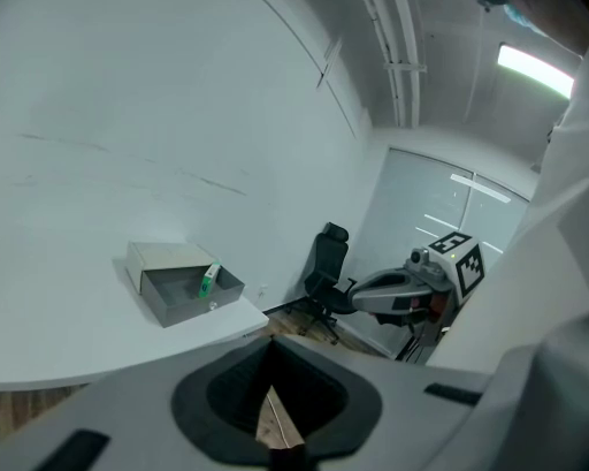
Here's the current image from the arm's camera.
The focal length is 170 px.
Q1. Please tell me the depth of the spot at pixel (x=273, y=261) as seen from the camera. (in m)
A1. ~1.33 metres

Q2. If you measured straight from the spot at pixel (x=111, y=309) to the spot at pixel (x=239, y=113) with a ruler, what would you get (m)?
A2. ~0.86 metres

Q3. I need to know which of the spot at pixel (x=372, y=152) and the spot at pixel (x=239, y=113) is farther from the camera.
A3. the spot at pixel (x=372, y=152)

